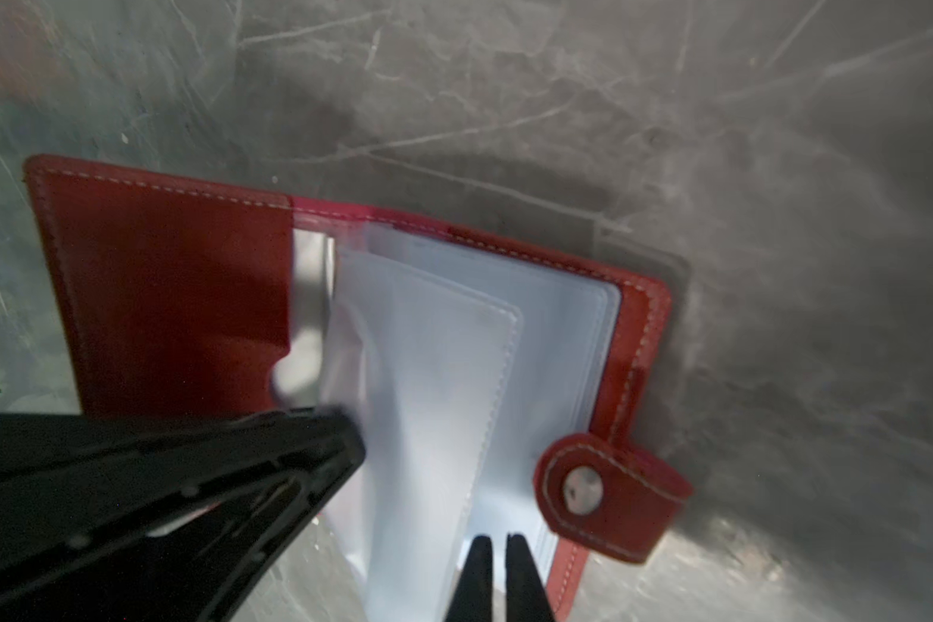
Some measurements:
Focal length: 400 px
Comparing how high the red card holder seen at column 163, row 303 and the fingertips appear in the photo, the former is higher.
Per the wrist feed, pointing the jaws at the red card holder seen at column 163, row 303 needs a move up.
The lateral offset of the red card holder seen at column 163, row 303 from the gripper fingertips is 8.8 centimetres to the left.
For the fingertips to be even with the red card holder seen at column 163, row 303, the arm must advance 3.7 centimetres.
